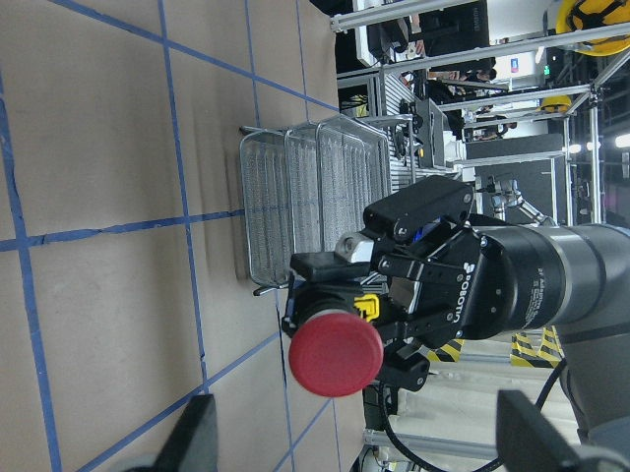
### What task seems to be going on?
A robot gripper handling a red, round-ended object

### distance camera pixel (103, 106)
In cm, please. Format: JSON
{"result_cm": 50.7}

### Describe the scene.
A wrist camera looks past a dark robot arm and gripper at a tan surface crossed by blue lines. A red, round-ended object is at the gripper, with wire baskets or racks beyond it. Cluttered equipment, cables and yellow-and-black striped markings fill the right side.

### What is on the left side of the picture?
A tan surface with blue grid lines

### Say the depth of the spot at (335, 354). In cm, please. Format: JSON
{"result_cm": 21.5}

